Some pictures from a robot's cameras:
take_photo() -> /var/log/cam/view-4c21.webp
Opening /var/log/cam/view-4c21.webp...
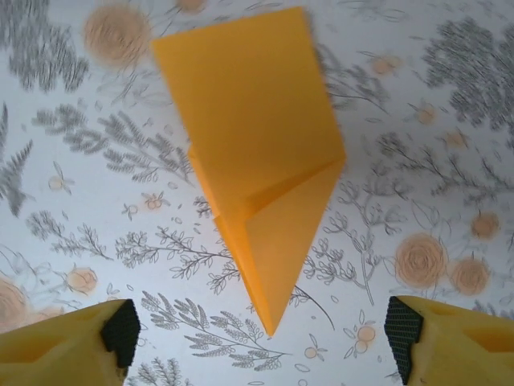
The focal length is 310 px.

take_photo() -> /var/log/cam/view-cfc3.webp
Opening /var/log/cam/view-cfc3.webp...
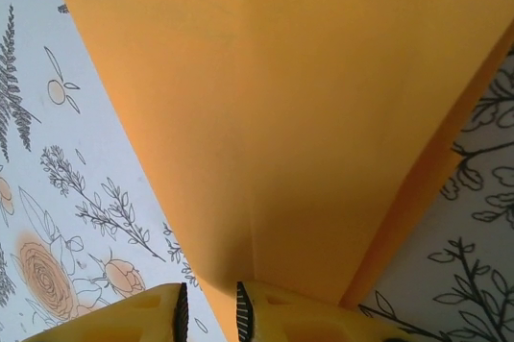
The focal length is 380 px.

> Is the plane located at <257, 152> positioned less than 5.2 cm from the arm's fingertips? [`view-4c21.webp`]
no
